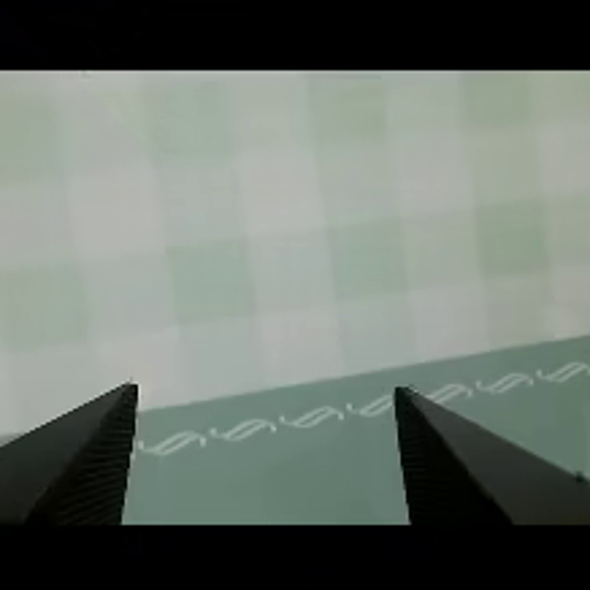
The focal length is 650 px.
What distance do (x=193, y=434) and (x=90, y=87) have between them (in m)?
0.170

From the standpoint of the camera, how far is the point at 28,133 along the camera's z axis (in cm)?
29.3

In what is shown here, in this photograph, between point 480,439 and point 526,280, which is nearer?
point 480,439

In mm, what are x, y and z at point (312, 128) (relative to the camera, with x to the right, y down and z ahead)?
(9, -82, 321)

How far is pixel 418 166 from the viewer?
1.093 ft

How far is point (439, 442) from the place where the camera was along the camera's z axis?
3.81 inches

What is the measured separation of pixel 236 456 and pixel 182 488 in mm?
30

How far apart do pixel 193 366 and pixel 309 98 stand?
0.142m

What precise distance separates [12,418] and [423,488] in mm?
245

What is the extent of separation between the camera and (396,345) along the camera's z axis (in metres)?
0.334

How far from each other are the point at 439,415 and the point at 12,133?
0.258 m

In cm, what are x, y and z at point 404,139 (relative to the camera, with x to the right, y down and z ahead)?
(5.5, -7.8, 33.1)

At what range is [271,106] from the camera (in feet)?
1.037

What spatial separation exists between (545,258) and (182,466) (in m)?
0.217

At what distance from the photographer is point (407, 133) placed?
0.331 m

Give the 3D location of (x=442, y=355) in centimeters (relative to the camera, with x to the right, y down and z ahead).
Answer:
(7.7, 3.2, 34.0)

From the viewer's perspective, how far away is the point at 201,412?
0.314 metres

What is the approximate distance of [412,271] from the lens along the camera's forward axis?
335mm

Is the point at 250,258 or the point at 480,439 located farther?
the point at 250,258

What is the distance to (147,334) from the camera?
0.308m

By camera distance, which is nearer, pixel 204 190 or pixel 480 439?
pixel 480 439
